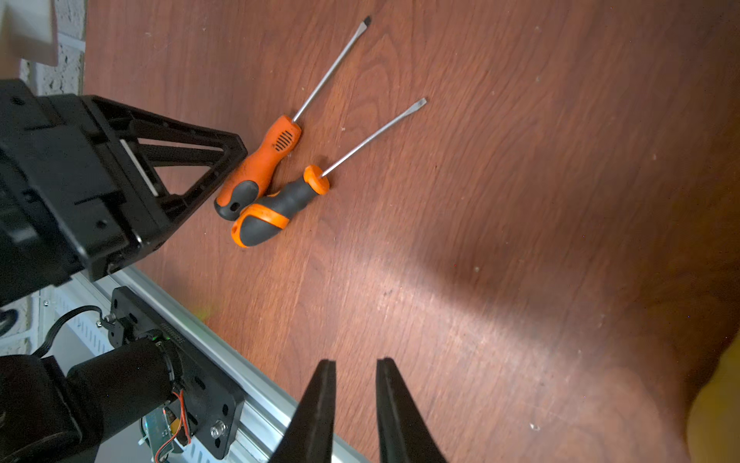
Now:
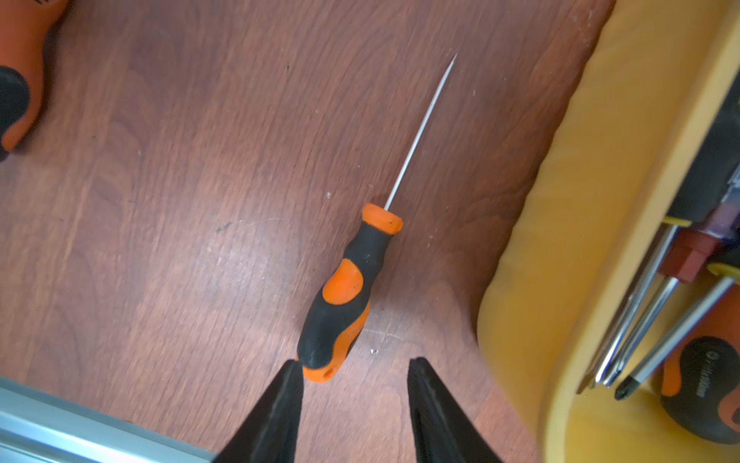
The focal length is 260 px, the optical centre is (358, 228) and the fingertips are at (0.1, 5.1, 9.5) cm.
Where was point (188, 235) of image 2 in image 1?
[364, 296]
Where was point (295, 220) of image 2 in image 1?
[446, 289]
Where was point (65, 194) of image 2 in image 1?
[295, 266]
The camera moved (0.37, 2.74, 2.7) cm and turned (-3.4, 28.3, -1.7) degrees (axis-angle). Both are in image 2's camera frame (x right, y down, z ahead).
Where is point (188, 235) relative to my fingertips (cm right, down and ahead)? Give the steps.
Match in image 1: (364, 296)
Lens distortion: small, but non-square pixels can throw off triangulation
Depth: about 12.3 cm
Right of the camera = (x - centre x) * depth / focal length = (188 - 358) * 12.3 / 260 = -8.0 cm
Down from the camera = (y - centre y) * depth / focal length = (235 - 228) * 12.3 / 260 = 0.3 cm
From the fingertips = (right, down, depth) - fingertips = (-8.0, 0.3, 12.3) - (0.1, 5.1, 9.5) = (-8.1, -4.8, 2.8) cm
Would the fingertips close on that exact spot? no
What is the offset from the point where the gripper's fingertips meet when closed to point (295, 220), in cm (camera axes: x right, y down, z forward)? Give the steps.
Match in image 1: (446, 289)
Lens distortion: small
Without the rotation = (446, 289) rotated by (3.4, -28.3, 1.7) degrees = (312, 271)
Shift in y = 271 - 220 = 51 px
Pixels from centre = 271 - 228 = 43 px
Depth = (focal length * move down - pixels from centre * move ahead) / shift = (260 * 2.74 - 43 * 2.7) / 51 = (712.4 - 116.1) / 51 = 596.3 / 51 = 11.7 cm
Right of the camera = (x - centre x) * depth / focal length = (295 - 358) * 11.7 / 260 = -2.8 cm
Down from the camera = (y - centre y) * depth / focal length = (220 - 228) * 11.7 / 260 = -0.4 cm
From the fingertips = (right, down, depth) - fingertips = (-2.8, -0.4, 11.7) - (0.1, 5.1, 9.5) = (-2.9, -5.5, 2.2) cm
Would the fingertips close on that exact spot? no
